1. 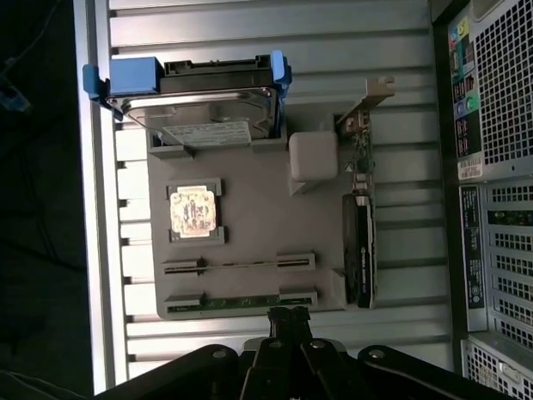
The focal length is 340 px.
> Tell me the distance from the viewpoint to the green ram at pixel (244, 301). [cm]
In camera coordinates, the green ram at pixel (244, 301) has a depth of 32.9 centimeters.
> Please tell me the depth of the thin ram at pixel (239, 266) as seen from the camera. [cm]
Looking through the camera, the thin ram at pixel (239, 266) is about 31.0 centimeters away.
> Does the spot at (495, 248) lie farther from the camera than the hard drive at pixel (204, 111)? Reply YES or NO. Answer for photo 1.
YES
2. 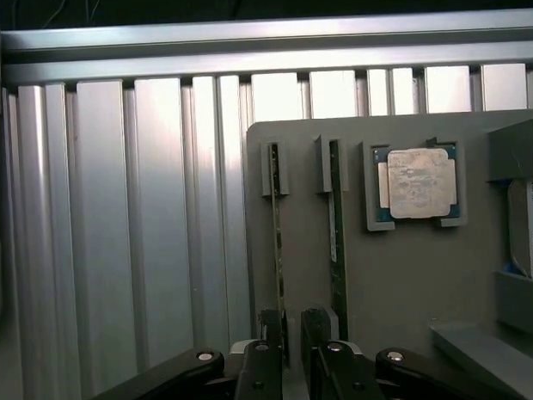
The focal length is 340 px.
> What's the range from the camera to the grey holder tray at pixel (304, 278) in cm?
The camera is separated from the grey holder tray at pixel (304, 278) by 22.2 centimeters.
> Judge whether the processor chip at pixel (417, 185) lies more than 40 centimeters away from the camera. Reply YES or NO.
NO
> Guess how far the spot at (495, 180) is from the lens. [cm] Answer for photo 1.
The range from the camera to the spot at (495, 180) is 28.0 centimeters.
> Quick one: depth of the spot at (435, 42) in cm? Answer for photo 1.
The camera depth at the spot at (435, 42) is 33.1 centimeters.
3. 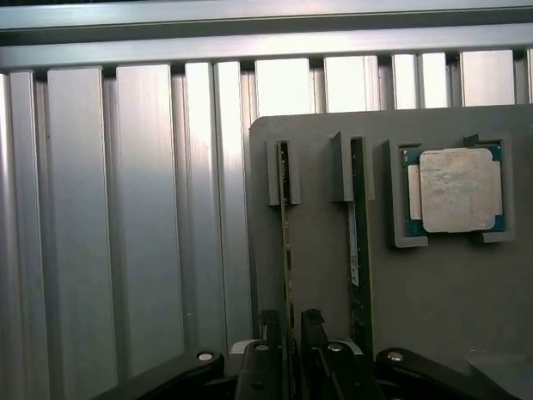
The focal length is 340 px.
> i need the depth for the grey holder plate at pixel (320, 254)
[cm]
The distance from the camera to the grey holder plate at pixel (320, 254) is 18.6 centimeters.
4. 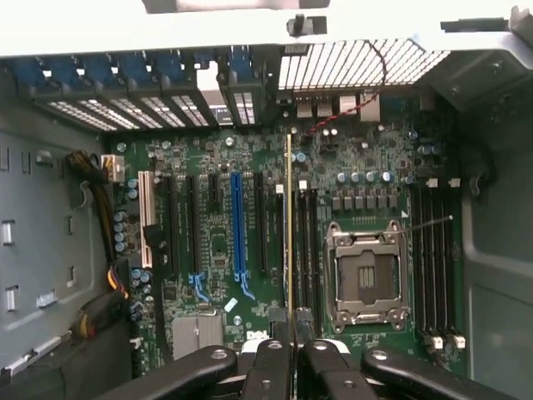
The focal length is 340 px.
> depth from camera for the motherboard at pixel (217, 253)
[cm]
The motherboard at pixel (217, 253) has a depth from the camera of 31.1 centimeters.
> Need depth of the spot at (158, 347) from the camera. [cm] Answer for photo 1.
The estimated depth of the spot at (158, 347) from the camera is 34.4 centimeters.
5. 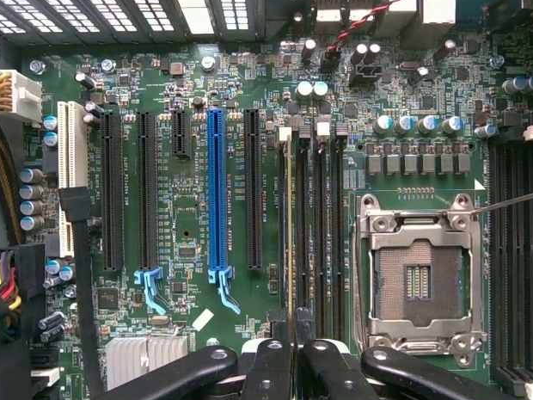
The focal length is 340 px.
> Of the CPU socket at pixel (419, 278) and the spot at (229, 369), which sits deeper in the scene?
Between the CPU socket at pixel (419, 278) and the spot at (229, 369), the object deeper in the scene is the CPU socket at pixel (419, 278).
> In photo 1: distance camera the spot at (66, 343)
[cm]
The spot at (66, 343) has a depth from the camera of 118.4 centimeters.
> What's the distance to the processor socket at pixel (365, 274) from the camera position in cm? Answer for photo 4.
The range from the camera to the processor socket at pixel (365, 274) is 30.8 centimeters.
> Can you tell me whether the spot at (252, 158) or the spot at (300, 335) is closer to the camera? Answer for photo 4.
Looking at the spot at (252, 158) and the spot at (300, 335), the camera sits closer to the spot at (300, 335).
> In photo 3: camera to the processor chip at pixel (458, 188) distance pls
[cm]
The camera is separated from the processor chip at pixel (458, 188) by 17.4 centimeters.
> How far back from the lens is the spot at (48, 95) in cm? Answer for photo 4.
The camera sees the spot at (48, 95) at a depth of 20.5 centimeters.
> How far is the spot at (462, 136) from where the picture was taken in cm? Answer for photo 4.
The camera is separated from the spot at (462, 136) by 30.6 centimeters.
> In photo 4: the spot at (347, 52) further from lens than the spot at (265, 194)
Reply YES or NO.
NO
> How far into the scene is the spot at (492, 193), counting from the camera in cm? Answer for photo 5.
The z-distance from the camera to the spot at (492, 193) is 19.9 centimeters.
